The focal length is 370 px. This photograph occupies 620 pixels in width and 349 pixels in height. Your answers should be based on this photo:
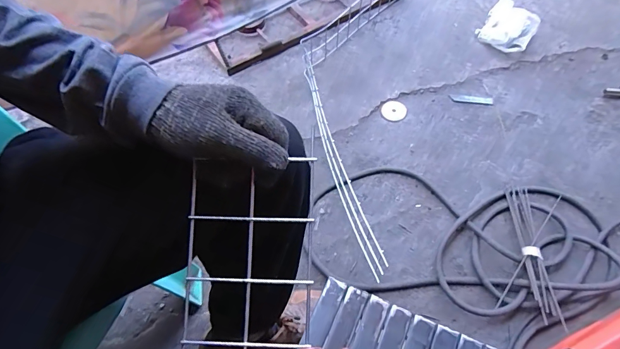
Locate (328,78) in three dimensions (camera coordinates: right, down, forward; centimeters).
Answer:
(5.7, -28.0, 109.9)

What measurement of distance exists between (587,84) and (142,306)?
4.390ft

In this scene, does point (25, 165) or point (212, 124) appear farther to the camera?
point (25, 165)

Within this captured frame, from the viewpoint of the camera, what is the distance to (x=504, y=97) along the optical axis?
105.8cm

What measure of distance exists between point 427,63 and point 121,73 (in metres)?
0.99

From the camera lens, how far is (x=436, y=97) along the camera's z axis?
41.77 inches

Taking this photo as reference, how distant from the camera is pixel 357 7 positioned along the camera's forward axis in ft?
4.00

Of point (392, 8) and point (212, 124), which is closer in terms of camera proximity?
point (212, 124)

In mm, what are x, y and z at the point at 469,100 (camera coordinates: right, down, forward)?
(462, -214, 1048)

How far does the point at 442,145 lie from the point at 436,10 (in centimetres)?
56.0

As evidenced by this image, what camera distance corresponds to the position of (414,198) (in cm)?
89.0

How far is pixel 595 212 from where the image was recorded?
2.760 ft

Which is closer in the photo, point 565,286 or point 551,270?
point 565,286

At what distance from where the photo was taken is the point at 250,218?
343 mm

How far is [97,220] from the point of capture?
1.397 ft

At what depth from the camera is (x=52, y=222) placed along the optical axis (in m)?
0.41

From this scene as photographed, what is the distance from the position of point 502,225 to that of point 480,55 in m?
0.57

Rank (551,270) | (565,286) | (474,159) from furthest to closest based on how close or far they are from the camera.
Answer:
(474,159) → (551,270) → (565,286)

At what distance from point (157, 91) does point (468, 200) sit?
2.489 ft

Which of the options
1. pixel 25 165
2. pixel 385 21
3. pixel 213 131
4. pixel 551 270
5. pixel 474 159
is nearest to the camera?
pixel 213 131

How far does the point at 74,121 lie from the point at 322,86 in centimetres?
82.9

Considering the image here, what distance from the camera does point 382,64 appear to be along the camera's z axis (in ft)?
3.70

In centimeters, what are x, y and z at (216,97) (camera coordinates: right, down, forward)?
(-7.8, -6.4, 32.2)
